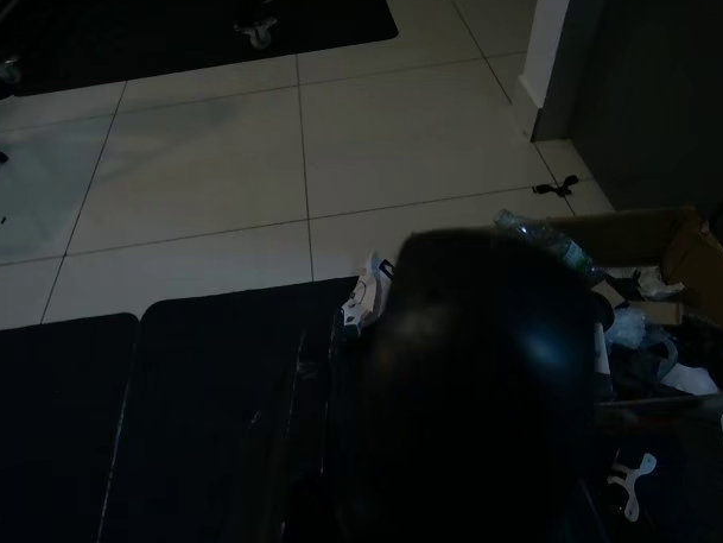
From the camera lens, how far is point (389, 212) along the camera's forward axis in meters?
0.913

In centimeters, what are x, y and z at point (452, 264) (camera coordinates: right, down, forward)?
(1.7, -0.1, 8.7)

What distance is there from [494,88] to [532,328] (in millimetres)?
1186

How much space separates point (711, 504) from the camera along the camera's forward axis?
55.6 centimetres

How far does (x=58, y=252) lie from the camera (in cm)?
93.2

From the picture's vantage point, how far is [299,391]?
0.079m

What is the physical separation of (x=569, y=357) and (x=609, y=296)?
0.617 metres

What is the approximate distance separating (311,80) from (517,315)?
1265mm

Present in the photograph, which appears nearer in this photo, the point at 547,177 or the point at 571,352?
the point at 571,352

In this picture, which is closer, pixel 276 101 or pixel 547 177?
pixel 547 177

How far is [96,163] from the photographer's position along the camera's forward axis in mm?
1096

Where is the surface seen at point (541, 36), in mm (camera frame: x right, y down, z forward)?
(350, -455, 907)

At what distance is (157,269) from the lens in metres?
0.880

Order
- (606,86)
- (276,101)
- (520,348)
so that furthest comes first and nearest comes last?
(276,101)
(606,86)
(520,348)

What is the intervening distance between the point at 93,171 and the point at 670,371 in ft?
3.862

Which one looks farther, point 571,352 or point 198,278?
point 198,278

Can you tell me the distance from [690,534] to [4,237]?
4.153 feet

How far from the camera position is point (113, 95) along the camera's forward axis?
1273mm

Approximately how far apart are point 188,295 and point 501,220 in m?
0.546

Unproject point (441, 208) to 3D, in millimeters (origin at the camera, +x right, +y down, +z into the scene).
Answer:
(153, -120, 906)

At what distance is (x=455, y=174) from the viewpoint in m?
0.962

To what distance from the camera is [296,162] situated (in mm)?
1026

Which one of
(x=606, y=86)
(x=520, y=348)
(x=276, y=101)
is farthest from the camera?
(x=276, y=101)
